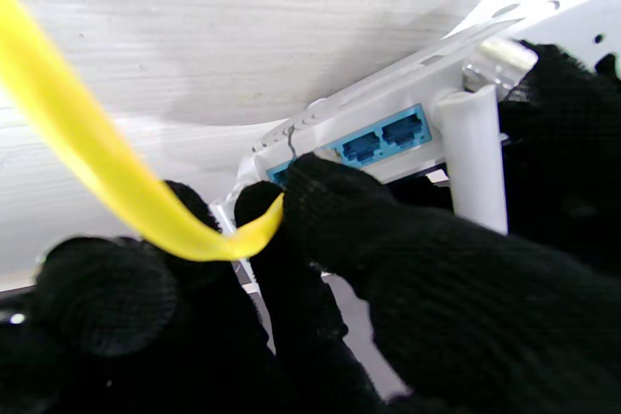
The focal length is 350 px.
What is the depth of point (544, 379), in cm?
4.8
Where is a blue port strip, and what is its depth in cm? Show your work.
Position in the image: (402, 134)
Opposite edges: (341, 157), (427, 121)
Span in the image = √((427 - 341)² + (157 - 121)²) = 93 px
Actual span ≈ 3.0 cm
Distance from the camera = focal length · actual span / span in the image = 350 · 3.0 / 93 = 11.3 cm
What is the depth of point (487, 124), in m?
0.093
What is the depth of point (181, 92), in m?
0.181
